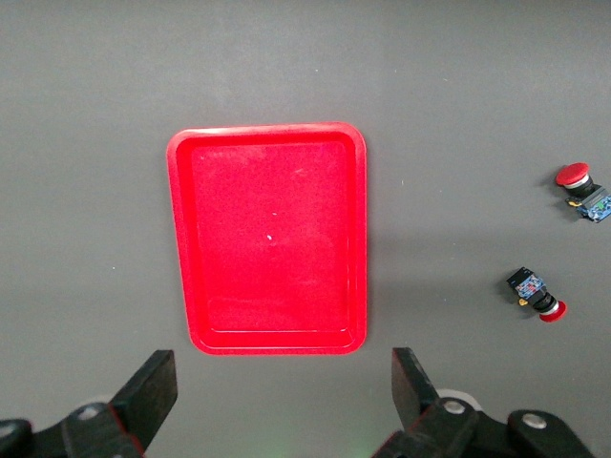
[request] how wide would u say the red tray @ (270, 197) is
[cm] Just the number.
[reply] 26.9
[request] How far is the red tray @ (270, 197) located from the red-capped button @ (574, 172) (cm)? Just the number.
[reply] 40.3
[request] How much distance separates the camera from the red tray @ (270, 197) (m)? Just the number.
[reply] 0.527
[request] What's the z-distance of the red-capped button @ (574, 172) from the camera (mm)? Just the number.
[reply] 477
